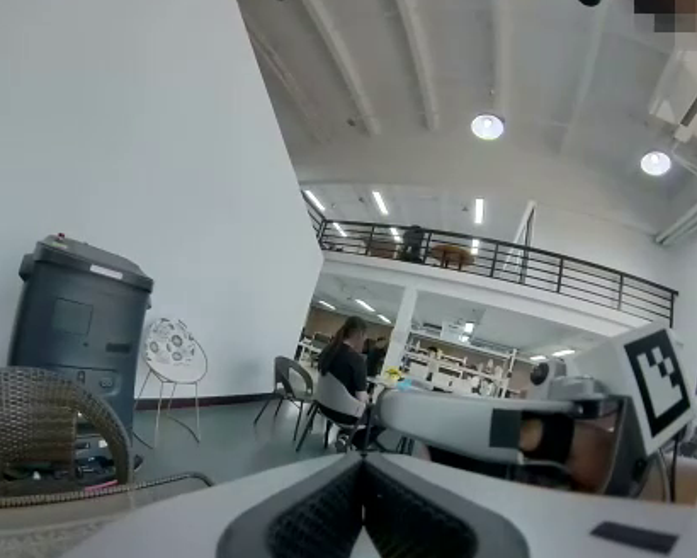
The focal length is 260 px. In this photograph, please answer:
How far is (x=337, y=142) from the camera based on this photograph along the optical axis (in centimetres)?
695.1

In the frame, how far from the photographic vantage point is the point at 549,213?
16.346 feet

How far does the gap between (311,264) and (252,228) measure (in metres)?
1.104

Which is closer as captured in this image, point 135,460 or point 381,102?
point 135,460

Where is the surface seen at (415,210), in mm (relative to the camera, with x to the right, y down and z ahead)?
(1987, -2099, 7618)

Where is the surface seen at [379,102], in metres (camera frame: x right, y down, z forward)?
(0.708, -4.175, 5.641)

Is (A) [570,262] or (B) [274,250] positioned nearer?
(B) [274,250]

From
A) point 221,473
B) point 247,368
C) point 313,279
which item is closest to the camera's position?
point 221,473

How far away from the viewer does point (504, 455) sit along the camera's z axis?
0.094m

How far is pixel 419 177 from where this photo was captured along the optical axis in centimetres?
588.2

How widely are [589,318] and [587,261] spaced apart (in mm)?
1281

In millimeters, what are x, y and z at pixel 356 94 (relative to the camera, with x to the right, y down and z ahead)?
(156, -4202, 5388)

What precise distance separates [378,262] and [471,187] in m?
2.709

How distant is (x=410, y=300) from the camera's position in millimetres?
4975

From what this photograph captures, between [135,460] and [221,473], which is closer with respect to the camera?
[135,460]

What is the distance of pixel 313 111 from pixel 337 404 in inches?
275.63

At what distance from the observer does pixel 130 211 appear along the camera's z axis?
1405 millimetres

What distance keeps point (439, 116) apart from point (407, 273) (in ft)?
12.646

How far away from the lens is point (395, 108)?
5.663 metres

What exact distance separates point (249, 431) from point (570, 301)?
5108 mm

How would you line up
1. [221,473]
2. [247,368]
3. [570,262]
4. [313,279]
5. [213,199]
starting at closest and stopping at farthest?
[221,473] < [213,199] < [247,368] < [313,279] < [570,262]

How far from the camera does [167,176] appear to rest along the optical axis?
63.18 inches

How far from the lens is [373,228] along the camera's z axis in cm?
605.2
